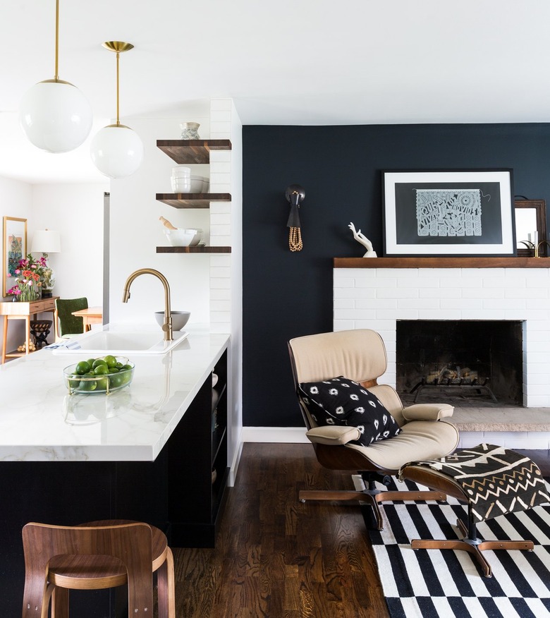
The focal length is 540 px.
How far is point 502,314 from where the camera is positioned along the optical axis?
3.97m

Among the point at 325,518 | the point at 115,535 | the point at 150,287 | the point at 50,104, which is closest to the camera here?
the point at 115,535

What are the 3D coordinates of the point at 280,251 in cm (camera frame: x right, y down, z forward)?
(4, -44, 415)

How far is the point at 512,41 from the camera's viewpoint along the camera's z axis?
258cm

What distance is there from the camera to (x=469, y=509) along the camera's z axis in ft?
7.95

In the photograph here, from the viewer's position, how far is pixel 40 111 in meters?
1.68

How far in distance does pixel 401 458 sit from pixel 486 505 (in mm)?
462

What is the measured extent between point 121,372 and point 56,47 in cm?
111

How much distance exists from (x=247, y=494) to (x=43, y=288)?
5223mm

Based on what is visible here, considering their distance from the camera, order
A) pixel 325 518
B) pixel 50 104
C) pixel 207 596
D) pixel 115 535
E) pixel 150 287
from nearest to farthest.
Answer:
1. pixel 115 535
2. pixel 50 104
3. pixel 207 596
4. pixel 325 518
5. pixel 150 287

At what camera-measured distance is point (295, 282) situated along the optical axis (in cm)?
416

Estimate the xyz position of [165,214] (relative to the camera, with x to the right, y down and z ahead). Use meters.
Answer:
(-0.76, -0.66, 3.74)

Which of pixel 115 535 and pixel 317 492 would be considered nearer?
pixel 115 535

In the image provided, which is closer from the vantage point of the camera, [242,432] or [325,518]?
[325,518]

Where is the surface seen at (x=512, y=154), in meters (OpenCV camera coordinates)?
(1.79, -1.16, 4.07)

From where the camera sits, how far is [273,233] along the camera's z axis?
13.6ft

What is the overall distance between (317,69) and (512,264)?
6.69ft

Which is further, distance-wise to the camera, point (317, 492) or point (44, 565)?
point (317, 492)

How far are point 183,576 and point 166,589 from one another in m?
1.00

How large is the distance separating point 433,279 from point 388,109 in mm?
1240

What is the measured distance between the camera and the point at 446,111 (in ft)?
12.3

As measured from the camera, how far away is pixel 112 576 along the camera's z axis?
4.14 feet

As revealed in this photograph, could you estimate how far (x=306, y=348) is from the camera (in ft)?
10.5
